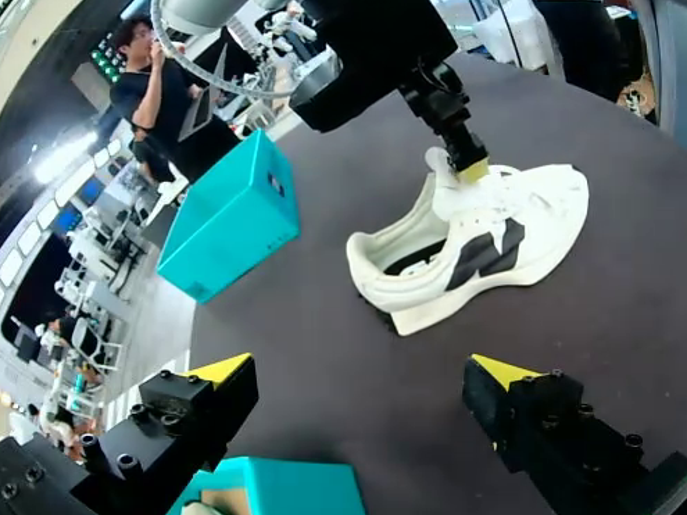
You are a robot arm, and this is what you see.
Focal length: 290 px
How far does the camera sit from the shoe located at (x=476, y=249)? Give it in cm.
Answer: Measured from the camera, the shoe located at (x=476, y=249) is 24.7 centimeters away.
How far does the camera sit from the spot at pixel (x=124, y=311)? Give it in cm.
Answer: Measured from the camera, the spot at pixel (x=124, y=311) is 357.0 centimeters away.
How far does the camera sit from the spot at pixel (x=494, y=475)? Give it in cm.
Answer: Measured from the camera, the spot at pixel (x=494, y=475) is 18.2 centimeters away.
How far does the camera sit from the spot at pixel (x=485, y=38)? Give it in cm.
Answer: Measured from the camera, the spot at pixel (x=485, y=38) is 157.7 centimeters away.
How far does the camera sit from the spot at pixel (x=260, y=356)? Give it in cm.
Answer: Measured from the camera, the spot at pixel (x=260, y=356) is 43.0 centimeters away.
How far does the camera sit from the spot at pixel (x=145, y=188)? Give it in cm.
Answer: Measured from the camera, the spot at pixel (x=145, y=188) is 473.2 centimeters away.
